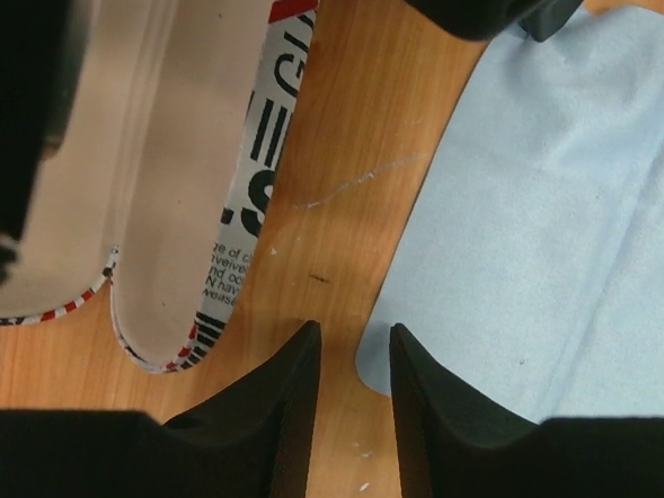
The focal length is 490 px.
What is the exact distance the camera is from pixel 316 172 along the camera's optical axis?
0.514ft

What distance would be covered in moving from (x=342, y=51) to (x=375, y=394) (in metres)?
0.111

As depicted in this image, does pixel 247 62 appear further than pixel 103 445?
Yes

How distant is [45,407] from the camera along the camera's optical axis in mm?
160

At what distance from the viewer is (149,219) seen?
0.158m

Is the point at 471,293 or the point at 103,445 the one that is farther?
the point at 471,293

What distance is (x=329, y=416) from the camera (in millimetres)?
158

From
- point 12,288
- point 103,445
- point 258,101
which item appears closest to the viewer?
point 103,445

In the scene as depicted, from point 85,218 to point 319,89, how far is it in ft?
0.274

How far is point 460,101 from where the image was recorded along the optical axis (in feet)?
0.502

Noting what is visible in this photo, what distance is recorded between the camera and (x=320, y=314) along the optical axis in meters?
0.158

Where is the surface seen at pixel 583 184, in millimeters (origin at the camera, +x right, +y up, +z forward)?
(80, 21, 151)

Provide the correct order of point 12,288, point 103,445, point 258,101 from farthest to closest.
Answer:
point 12,288
point 258,101
point 103,445

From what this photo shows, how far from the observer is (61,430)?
1.30 inches

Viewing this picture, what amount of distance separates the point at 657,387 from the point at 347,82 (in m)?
0.140

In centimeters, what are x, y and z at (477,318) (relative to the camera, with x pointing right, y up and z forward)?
(4.7, -2.2, 15.4)

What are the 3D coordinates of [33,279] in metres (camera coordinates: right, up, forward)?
(-0.088, -0.009, 0.146)

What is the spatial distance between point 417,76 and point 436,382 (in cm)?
10.4

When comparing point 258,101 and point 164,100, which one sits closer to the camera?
point 258,101

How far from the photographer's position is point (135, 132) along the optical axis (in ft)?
0.512

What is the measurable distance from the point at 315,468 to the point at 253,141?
0.109 metres

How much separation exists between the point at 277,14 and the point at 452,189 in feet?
0.249

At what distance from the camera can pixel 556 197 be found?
15.2 centimetres
